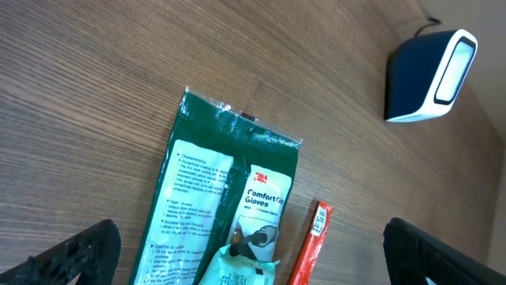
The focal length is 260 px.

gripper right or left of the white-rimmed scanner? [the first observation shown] Left
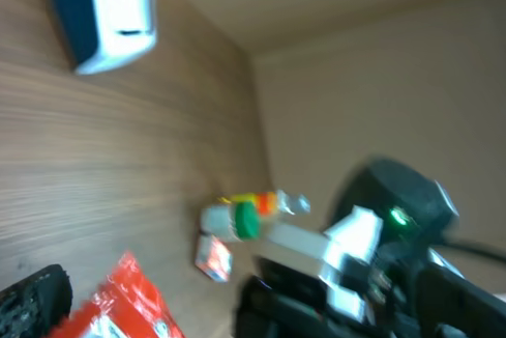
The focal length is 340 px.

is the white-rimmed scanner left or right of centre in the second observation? Left
